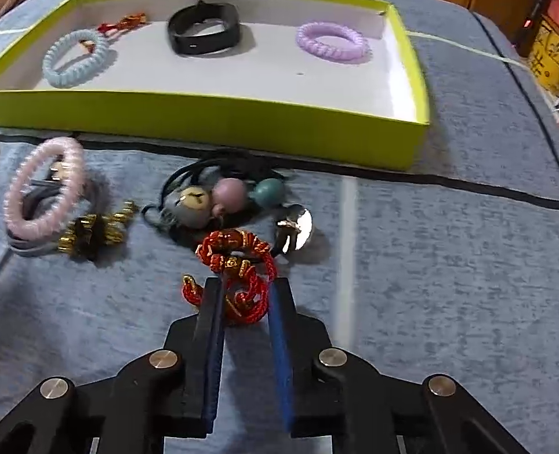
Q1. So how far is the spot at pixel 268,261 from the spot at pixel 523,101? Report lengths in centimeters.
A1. 24.2 centimeters

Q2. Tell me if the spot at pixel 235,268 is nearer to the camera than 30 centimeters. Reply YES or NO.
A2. YES

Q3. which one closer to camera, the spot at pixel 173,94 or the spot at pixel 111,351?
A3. the spot at pixel 111,351

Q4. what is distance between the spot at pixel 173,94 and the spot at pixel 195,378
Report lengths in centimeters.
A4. 12.5 centimeters

